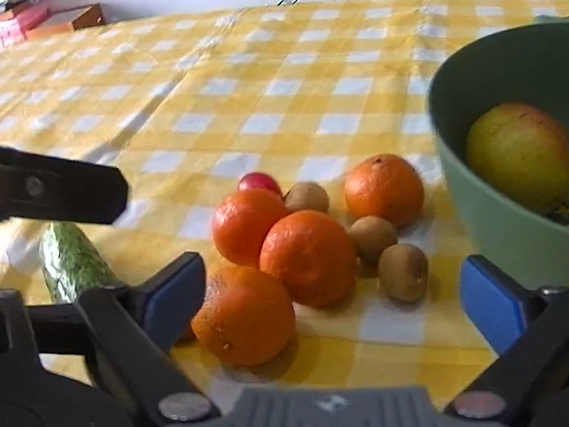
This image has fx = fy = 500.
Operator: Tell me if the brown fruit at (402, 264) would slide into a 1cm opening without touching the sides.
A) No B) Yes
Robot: A
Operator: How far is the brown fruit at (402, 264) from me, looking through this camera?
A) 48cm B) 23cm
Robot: B
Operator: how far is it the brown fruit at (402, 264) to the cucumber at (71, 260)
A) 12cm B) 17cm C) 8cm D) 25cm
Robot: B
